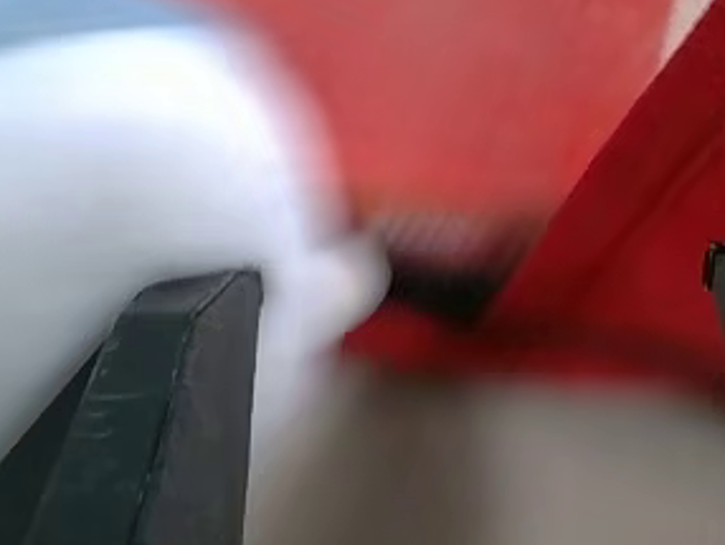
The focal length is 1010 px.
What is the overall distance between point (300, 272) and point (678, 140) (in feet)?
0.140

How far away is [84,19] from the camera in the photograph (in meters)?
0.095

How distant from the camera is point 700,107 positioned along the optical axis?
0.102 m

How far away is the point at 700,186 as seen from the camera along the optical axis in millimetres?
109

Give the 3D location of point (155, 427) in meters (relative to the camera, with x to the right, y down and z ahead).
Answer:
(-0.014, 0.010, 0.069)

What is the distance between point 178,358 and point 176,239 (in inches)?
0.75

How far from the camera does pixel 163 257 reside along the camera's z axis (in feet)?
0.294

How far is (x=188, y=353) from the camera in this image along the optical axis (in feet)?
0.245

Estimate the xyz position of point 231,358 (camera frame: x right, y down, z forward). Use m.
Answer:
(-0.011, 0.007, 0.085)

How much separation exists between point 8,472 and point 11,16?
46mm

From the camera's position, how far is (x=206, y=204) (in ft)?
0.304

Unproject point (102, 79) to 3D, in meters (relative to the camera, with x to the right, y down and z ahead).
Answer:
(-0.023, -0.017, 0.088)

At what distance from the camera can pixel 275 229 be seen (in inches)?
3.97

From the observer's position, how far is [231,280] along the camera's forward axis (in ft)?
0.289

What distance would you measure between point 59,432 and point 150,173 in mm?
27

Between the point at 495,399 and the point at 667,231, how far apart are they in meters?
0.036

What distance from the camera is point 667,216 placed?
4.51 inches
